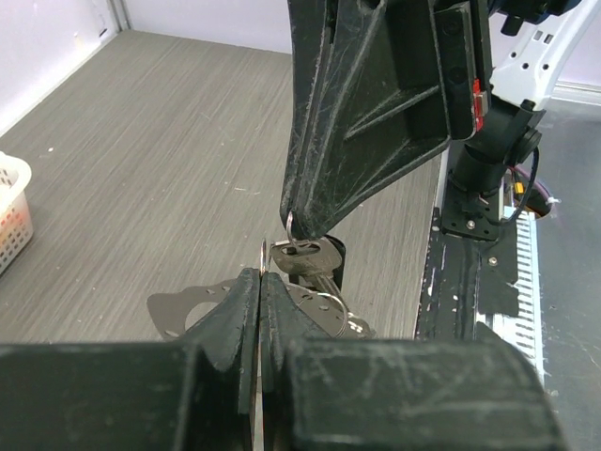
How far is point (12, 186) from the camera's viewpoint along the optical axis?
475mm

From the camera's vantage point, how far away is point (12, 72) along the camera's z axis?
2.212 ft

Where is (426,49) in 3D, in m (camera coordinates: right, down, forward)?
(0.046, -0.065, 0.154)

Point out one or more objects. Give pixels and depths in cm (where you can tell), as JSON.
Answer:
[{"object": "keyring", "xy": [262, 254]}, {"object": "dark-headed key", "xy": [308, 256], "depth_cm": 15.0}]

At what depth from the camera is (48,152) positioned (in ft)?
2.04

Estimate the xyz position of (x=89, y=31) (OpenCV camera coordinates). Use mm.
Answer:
(-452, -416, 828)

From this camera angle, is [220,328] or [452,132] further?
[452,132]

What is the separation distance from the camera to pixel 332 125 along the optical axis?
13.4 cm

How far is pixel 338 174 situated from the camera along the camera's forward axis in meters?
0.14

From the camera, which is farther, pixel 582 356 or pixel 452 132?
pixel 582 356

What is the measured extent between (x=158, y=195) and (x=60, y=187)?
15.4 centimetres

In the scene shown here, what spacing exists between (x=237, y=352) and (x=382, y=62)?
12.3 cm

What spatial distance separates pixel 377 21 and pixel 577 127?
70.0 cm

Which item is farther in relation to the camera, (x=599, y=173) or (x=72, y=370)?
(x=599, y=173)

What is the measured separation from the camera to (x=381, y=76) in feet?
0.50

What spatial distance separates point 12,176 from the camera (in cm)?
46.4

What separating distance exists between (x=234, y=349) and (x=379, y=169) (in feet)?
0.34

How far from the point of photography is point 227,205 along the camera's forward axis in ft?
1.85
